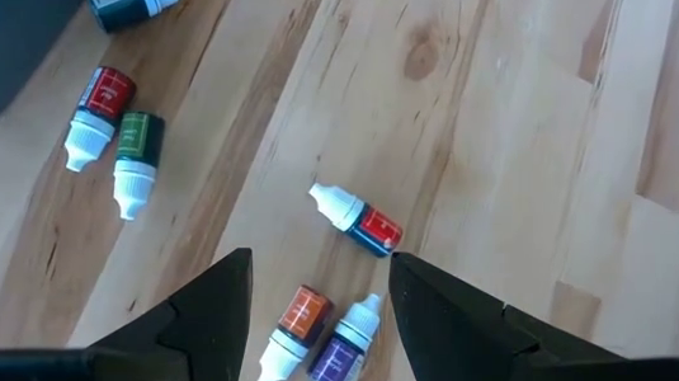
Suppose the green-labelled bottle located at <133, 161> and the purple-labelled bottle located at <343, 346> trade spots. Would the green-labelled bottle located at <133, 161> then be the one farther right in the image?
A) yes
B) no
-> A) yes
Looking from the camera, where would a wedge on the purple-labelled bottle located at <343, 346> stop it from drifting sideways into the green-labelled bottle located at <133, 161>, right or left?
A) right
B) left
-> B) left
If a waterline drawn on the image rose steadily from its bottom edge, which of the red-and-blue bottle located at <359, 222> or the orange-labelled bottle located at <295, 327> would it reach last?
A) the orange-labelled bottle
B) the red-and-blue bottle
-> B) the red-and-blue bottle
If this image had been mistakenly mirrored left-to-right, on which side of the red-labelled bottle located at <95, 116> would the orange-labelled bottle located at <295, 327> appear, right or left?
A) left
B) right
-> A) left
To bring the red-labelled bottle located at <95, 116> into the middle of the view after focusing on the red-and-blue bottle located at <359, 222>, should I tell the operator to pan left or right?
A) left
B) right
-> A) left
